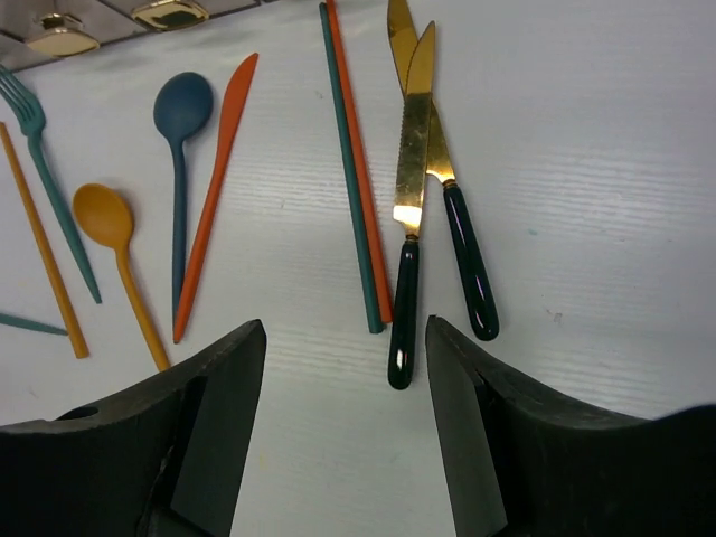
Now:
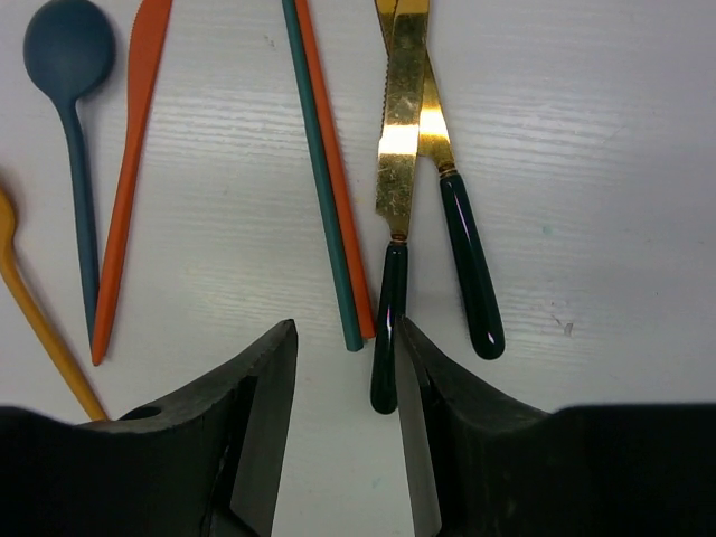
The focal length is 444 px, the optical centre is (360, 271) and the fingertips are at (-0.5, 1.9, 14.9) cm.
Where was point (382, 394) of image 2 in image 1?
[397, 371]
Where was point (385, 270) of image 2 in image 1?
[400, 265]
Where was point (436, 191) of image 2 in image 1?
[441, 202]
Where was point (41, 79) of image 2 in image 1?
[162, 125]
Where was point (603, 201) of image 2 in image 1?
[581, 209]
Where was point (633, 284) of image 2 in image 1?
[614, 279]
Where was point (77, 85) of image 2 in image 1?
[185, 130]
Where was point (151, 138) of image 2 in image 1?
[233, 166]
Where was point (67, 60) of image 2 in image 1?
[181, 113]
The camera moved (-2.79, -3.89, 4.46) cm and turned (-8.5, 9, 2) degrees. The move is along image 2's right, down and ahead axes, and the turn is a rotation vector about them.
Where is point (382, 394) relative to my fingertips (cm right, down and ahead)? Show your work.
Match in image 1: (397, 371)
Lens distortion: small
With the camera's turn undone = (397, 371) rotated by (8.5, -9, -2) degrees = (329, 303)
Parallax in y = 303 - 394 = -91 px
Pixels from centre = 303 - 271 = 32 px
Depth = (focal length * move down - pixels from centre * move ahead) / parallax = (444 * (-3.89) - 32 * 4.46) / (-91) = (-1727.16 - 142.72) / (-91) = -1869.88 / (-91) = 20.5 cm
Right of the camera = (x - centre x) * depth / focal length = (382 - 360) * 20.5 / 444 = 1.0 cm
Down from the camera = (y - centre y) * depth / focal length = (394 - 271) * 20.5 / 444 = 5.7 cm
Offset = (right, down, depth) - fingertips = (1.0, 5.7, 20.5) - (-0.5, 1.9, 14.9) = (1.5, 3.8, 5.6) cm
Between the fingers? no
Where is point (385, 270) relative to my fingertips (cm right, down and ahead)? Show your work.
Match in image 1: (400, 265)
Lens distortion: small
With the camera's turn undone = (400, 265) rotated by (8.5, -9, -2) degrees = (329, 198)
Parallax in y = 198 - 270 = -72 px
Pixels from centre = 198 - 271 = -73 px
Depth = (focal length * move down - pixels from centre * move ahead) / parallax = (444 * (-3.89) - (-73) * 4.46) / (-72) = (-1727.16 - (-325.58)) / (-72) = -1401.58 / (-72) = 19.5 cm
Right of the camera = (x - centre x) * depth / focal length = (385 - 360) * 19.5 / 444 = 1.1 cm
Down from the camera = (y - centre y) * depth / focal length = (270 - 271) * 19.5 / 444 = 0.0 cm
Offset = (right, down, depth) - fingertips = (1.1, 0.0, 19.5) - (-0.5, 1.9, 14.9) = (1.6, -1.9, 4.6) cm
Between the fingers? no
